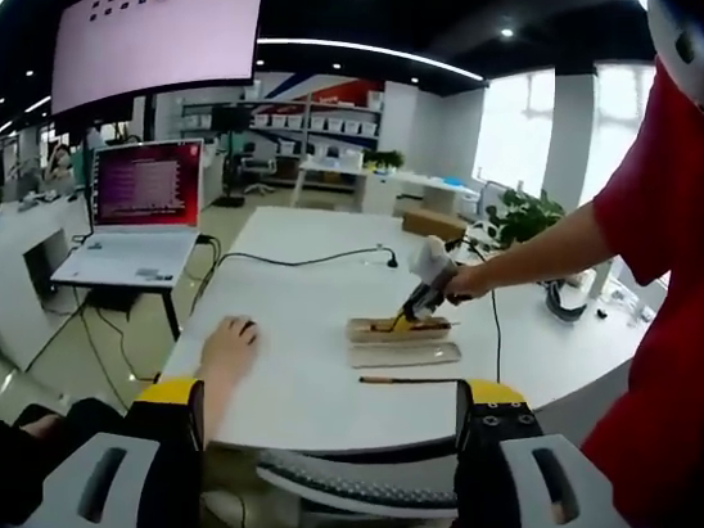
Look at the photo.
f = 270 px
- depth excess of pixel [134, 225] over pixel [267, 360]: 9.1 cm
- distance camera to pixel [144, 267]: 44.6 cm
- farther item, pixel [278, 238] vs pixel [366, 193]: Pixel [366, 193]
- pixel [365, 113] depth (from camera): 541.0 cm
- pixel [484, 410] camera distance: 8.1 cm
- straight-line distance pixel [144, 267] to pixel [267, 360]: 32.5 cm
